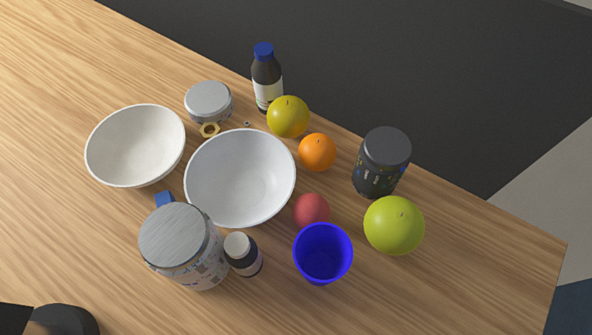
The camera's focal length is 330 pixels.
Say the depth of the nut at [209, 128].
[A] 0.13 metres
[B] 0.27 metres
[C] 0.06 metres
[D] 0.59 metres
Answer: D
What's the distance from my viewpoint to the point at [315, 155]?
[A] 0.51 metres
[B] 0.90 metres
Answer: A
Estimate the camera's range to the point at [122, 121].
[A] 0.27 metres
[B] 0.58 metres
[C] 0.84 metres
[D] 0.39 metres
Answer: B
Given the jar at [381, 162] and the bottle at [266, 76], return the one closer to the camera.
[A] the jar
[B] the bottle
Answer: A
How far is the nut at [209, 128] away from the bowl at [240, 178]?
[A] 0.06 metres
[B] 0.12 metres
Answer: B
